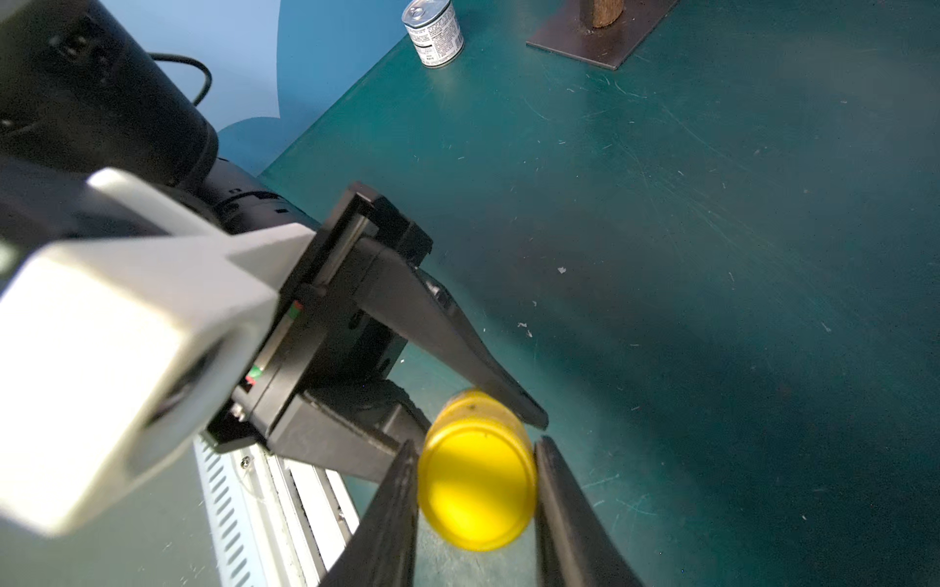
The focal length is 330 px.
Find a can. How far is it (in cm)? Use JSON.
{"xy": [429, 19], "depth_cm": 45.9}
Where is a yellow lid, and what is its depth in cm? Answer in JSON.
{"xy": [478, 482], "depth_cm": 8.3}
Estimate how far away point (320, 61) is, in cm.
53.9
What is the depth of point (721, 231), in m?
0.28
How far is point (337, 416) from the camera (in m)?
0.12
